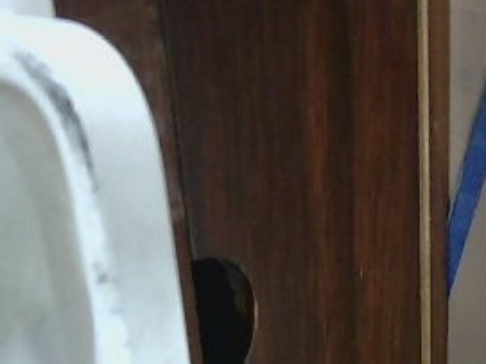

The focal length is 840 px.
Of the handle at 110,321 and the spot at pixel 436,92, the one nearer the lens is the handle at 110,321.
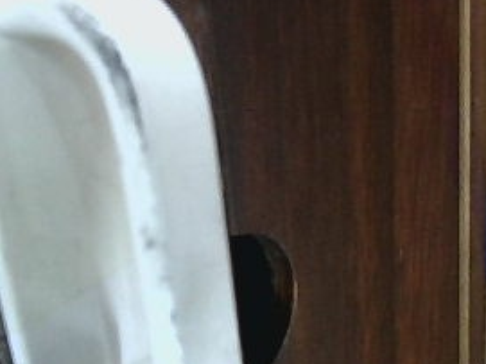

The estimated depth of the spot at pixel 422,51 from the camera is 0.226 metres.
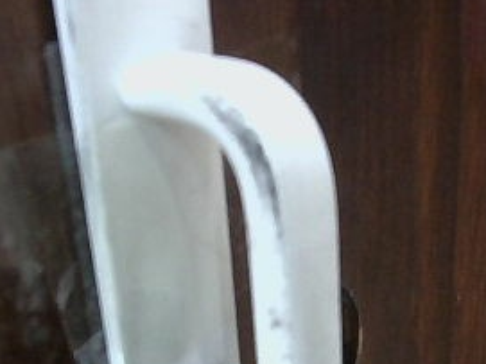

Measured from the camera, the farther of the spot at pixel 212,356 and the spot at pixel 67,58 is the spot at pixel 212,356.
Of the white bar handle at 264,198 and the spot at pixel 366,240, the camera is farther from the spot at pixel 366,240.
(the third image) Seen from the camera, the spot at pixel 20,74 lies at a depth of 0.123 metres.
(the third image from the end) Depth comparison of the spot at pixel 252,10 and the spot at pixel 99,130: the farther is the spot at pixel 252,10.
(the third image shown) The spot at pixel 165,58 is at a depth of 0.131 metres.
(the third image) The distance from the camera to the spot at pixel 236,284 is 0.155 metres.
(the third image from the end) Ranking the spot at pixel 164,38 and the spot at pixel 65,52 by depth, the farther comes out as the spot at pixel 164,38.
